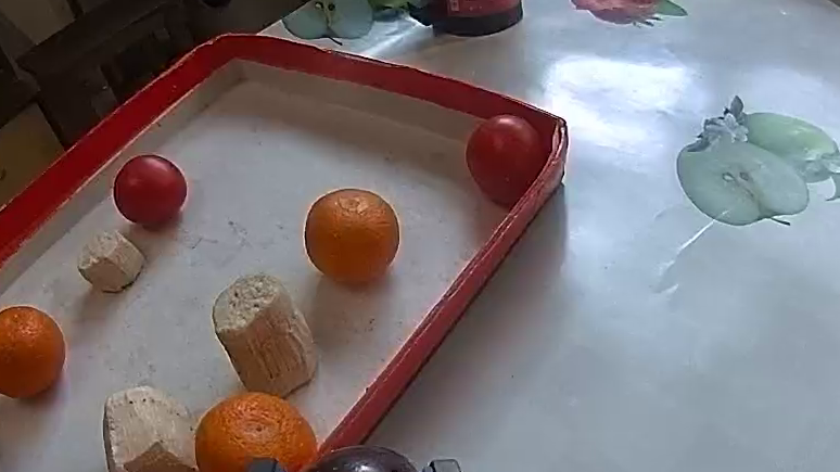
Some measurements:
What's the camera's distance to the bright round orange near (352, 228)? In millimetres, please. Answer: Estimated at 232 mm.
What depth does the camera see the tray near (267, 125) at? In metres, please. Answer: The camera is 0.328 m from the tray near (267, 125).
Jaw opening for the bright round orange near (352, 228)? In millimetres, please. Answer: It's about 34 mm across.
